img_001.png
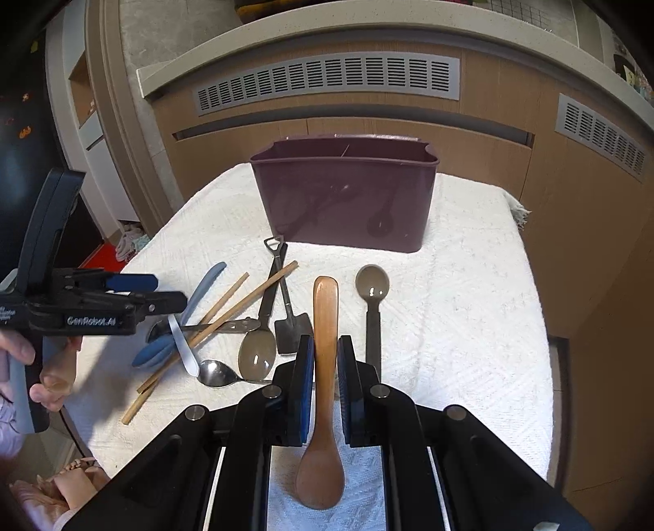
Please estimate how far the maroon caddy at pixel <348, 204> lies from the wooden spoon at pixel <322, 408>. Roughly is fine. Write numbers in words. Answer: one hundred ninety millimetres
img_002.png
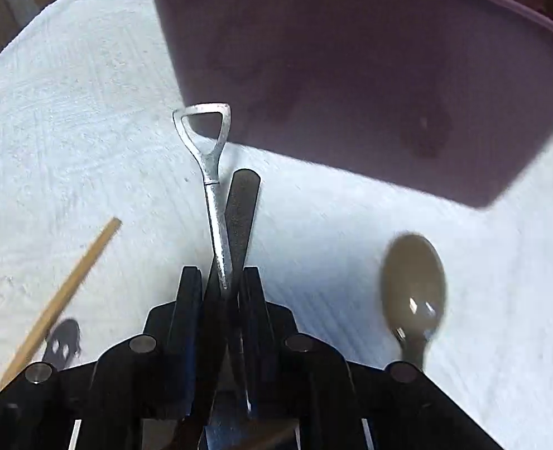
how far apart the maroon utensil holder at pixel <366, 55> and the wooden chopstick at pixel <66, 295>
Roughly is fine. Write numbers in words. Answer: one hundred fifty-seven millimetres
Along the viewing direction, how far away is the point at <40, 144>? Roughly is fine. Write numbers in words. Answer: one hundred seventy millimetres
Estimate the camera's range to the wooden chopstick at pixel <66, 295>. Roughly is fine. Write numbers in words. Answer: one hundred thirty-one millimetres
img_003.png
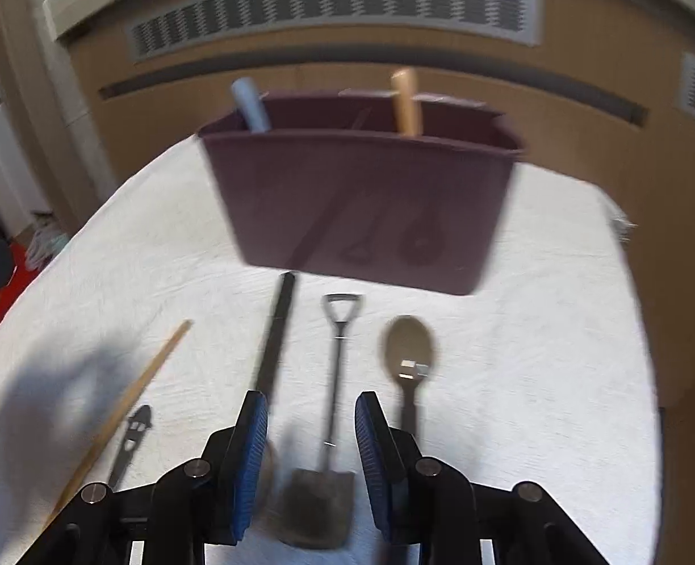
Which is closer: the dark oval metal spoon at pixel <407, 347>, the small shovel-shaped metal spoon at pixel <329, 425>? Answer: the small shovel-shaped metal spoon
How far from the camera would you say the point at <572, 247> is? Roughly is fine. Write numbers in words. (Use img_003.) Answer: two hundred sixty-one millimetres
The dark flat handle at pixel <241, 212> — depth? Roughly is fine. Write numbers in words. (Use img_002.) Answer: one hundred fifty-three millimetres
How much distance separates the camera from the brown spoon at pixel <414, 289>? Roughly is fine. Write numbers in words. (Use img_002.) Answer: one hundred thirty-nine millimetres
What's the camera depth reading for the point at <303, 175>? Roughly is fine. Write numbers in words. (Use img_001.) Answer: two hundred twenty-seven millimetres
